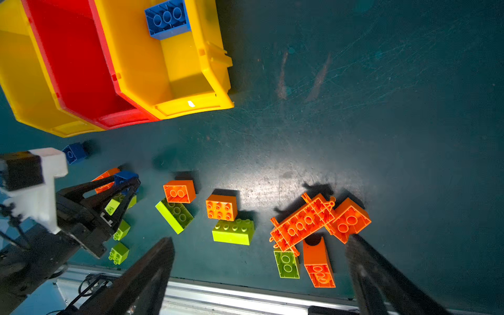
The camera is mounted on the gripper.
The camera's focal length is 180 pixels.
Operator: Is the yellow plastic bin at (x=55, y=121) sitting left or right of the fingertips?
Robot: left
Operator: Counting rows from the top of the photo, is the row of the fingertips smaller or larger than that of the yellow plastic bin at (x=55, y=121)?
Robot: larger
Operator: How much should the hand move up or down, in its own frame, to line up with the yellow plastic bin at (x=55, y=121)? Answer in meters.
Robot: 0.022 m down
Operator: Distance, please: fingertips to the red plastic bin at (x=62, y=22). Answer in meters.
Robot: approximately 0.382 m
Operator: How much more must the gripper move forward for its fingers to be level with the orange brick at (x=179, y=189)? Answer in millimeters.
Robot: approximately 181 mm
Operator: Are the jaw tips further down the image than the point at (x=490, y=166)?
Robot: yep
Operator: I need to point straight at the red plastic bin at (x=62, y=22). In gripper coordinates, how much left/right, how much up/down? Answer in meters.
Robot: 0.271 m left and 0.121 m up
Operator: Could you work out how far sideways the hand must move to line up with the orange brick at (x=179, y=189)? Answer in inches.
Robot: 4.9 in left
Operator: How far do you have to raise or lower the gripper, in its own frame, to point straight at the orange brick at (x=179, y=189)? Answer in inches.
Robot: 4.5 in down
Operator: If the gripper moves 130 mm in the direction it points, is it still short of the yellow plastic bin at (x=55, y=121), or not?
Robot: yep
